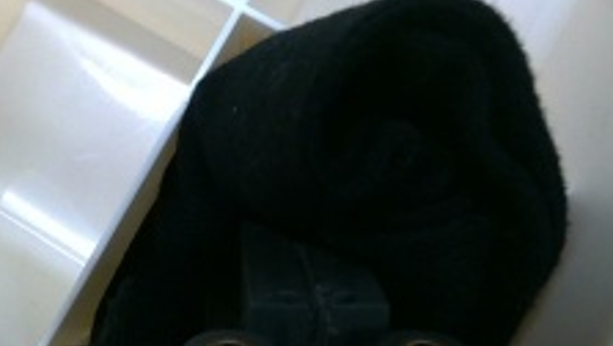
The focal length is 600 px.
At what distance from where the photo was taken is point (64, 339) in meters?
0.08

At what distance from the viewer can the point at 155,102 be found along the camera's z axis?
0.14 metres

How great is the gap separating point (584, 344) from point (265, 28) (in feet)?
0.18

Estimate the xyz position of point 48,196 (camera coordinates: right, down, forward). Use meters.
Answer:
(-0.061, 0.005, 0.135)

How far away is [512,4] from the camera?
14.5 centimetres

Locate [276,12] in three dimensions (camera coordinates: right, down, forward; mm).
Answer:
(-7, -33, 125)

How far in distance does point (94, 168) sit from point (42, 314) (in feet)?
0.13

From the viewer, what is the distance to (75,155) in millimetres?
137

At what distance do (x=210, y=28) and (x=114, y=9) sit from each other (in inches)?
1.57

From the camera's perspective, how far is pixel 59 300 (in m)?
0.12

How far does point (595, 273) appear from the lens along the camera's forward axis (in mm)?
77

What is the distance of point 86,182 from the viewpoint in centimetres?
13.6

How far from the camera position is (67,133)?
0.14 metres

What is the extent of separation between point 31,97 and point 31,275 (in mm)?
43

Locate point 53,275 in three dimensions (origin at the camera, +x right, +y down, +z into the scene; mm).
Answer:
(-58, 23, 130)

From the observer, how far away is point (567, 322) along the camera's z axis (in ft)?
0.25
